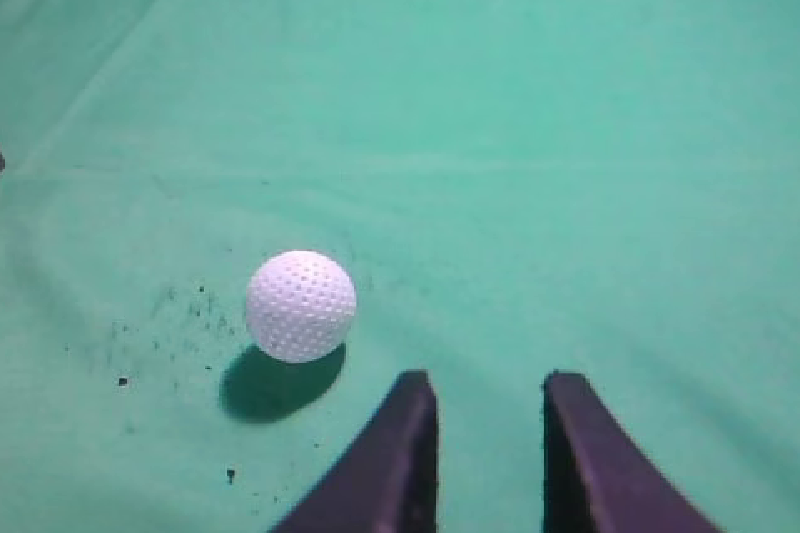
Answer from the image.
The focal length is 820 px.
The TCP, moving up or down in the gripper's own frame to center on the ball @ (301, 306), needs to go 0.075 meters down.
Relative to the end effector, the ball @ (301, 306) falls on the left.
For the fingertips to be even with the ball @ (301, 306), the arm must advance 0.135 meters.
